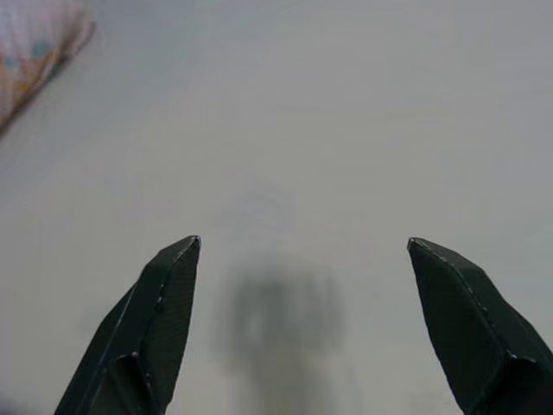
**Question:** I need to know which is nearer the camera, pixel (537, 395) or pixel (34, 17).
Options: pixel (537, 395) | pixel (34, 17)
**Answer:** pixel (537, 395)

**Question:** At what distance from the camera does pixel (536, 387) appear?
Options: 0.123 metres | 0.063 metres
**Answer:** 0.063 metres

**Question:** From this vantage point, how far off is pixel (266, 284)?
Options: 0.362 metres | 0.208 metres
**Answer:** 0.362 metres

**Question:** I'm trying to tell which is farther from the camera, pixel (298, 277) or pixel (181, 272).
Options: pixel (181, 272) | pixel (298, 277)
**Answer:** pixel (298, 277)

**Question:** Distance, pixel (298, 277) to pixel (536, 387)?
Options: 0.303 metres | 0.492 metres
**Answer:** 0.303 metres

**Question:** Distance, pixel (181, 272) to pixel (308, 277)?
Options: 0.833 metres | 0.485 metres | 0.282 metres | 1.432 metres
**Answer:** 0.282 metres

